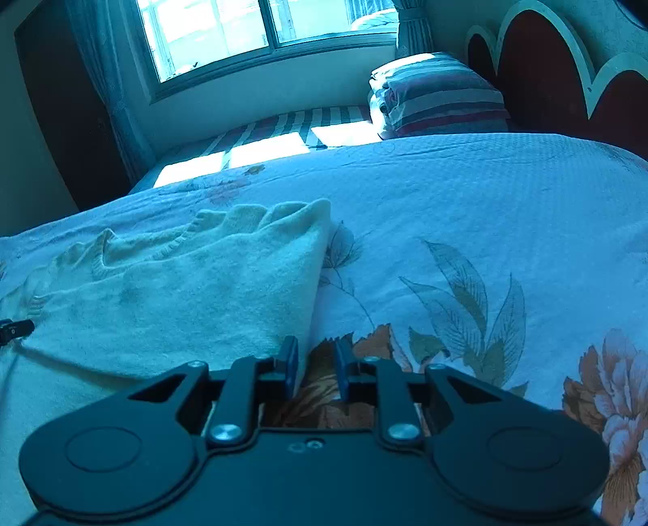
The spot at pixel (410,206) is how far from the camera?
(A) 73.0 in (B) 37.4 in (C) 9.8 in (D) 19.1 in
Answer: (C) 9.8 in
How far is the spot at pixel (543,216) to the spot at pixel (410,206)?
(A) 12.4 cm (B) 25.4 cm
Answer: (A) 12.4 cm
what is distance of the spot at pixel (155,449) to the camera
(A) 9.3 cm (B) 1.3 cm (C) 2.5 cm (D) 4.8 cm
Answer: (D) 4.8 cm
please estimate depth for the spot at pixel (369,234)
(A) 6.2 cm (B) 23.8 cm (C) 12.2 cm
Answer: (B) 23.8 cm
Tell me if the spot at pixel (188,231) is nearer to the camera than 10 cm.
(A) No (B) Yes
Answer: (A) No
